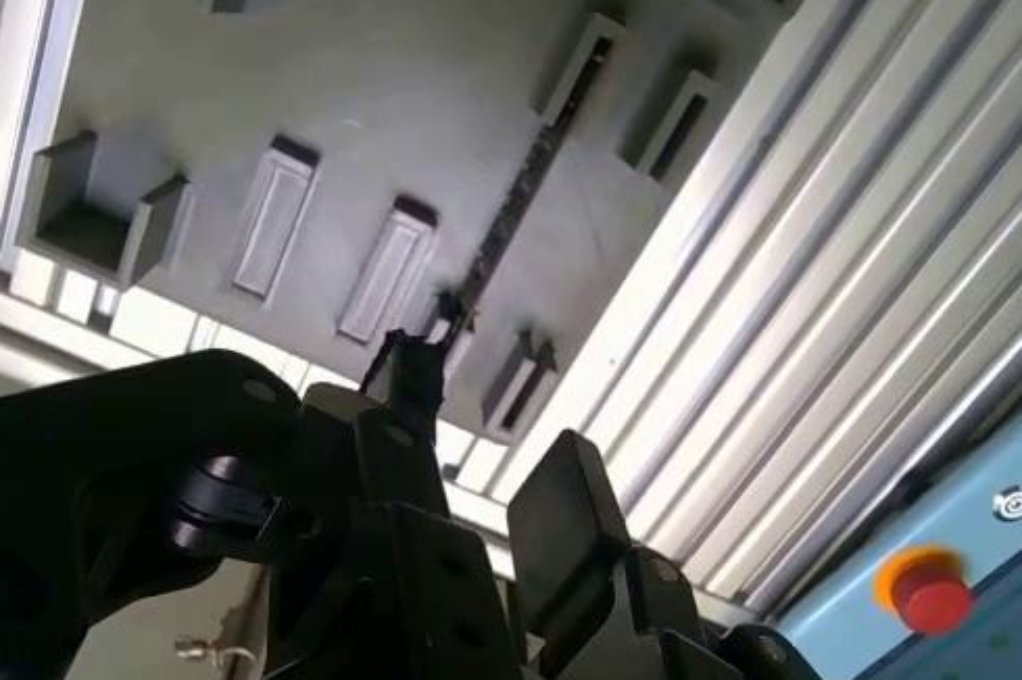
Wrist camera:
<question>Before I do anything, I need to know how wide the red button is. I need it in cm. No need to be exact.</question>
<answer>3</answer>
